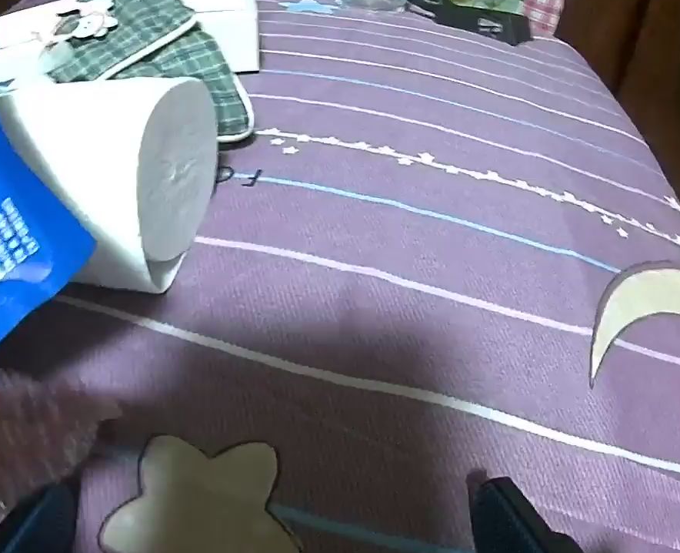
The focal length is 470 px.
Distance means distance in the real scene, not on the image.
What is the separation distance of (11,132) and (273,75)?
0.641 ft

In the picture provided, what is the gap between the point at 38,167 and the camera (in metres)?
0.10

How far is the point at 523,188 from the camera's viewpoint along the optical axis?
0.21m

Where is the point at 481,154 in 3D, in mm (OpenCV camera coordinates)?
(70, -61, 223)

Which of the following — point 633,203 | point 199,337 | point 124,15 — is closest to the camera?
point 199,337

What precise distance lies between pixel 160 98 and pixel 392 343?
0.09 m

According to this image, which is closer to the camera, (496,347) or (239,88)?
(496,347)

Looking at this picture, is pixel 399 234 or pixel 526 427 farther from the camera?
pixel 399 234

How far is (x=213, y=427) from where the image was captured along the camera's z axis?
0.351 ft

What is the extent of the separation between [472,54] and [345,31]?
0.11 m

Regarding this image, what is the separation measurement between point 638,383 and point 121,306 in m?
0.17

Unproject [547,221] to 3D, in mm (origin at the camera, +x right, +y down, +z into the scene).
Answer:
(89, -26, 190)

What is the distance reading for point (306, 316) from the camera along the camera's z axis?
136 mm

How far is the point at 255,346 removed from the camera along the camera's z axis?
4.97 inches

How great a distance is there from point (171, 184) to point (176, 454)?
2.82 inches

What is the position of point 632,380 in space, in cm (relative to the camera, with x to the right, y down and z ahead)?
(9.9, 3.0, 13.4)

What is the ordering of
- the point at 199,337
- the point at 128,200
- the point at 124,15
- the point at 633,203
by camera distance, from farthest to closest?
1. the point at 633,203
2. the point at 124,15
3. the point at 199,337
4. the point at 128,200

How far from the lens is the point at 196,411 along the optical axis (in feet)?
0.36

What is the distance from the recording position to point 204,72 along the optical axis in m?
0.18

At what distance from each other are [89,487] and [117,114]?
0.09 meters

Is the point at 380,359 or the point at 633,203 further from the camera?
the point at 633,203

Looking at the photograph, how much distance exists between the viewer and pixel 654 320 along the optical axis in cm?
15.6

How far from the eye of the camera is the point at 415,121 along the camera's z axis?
0.787 ft
